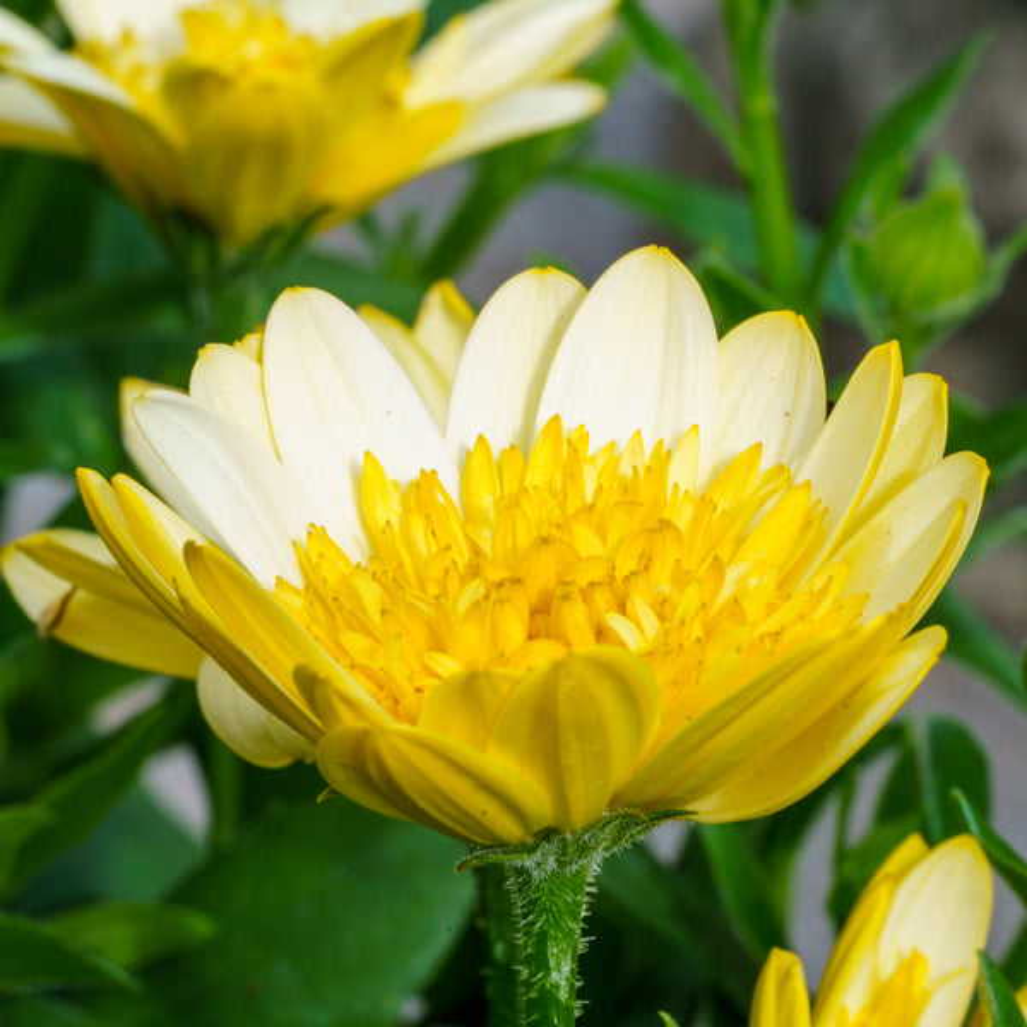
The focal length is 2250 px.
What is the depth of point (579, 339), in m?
0.104
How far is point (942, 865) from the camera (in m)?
0.094
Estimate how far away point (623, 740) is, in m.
0.085
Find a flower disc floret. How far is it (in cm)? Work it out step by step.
Pixel: (575, 572)
Edges: (278, 587), (842, 567)
Span in the image = √((842 - 278)² + (587 - 567)²) = 564 px
Actual span ≈ 2.4 cm
Distance from the camera = focal length · actual span / span in the image = 2250 · 2.4 / 564 = 9.6 cm
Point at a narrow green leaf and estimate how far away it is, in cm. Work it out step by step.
Pixel: (892, 146)
Edges: (807, 293), (978, 36)
Span in the image = √((978 - 807)² + (293 - 36)²) = 309 px
Actual span ≈ 1.9 cm
Distance from the camera = focal length · actual span / span in the image = 2250 · 1.9 / 309 = 13.8 cm
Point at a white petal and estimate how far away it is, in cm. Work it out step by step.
Pixel: (343, 406)
Edges: (284, 293), (363, 546)
Span in the image = √((363 - 284)² + (546 - 293)²) = 265 px
Actual span ≈ 1.2 cm
Distance from the camera = focal length · actual span / span in the image = 2250 · 1.2 / 265 = 10.2 cm
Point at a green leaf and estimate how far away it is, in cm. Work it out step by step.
Pixel: (312, 926)
Edges: (96, 1012), (463, 854)
Span in the image = √((463 - 96)² + (1012 - 854)²) = 400 px
Actual span ≈ 2.2 cm
Distance from the camera = focal length · actual span / span in the image = 2250 · 2.2 / 400 = 12.4 cm
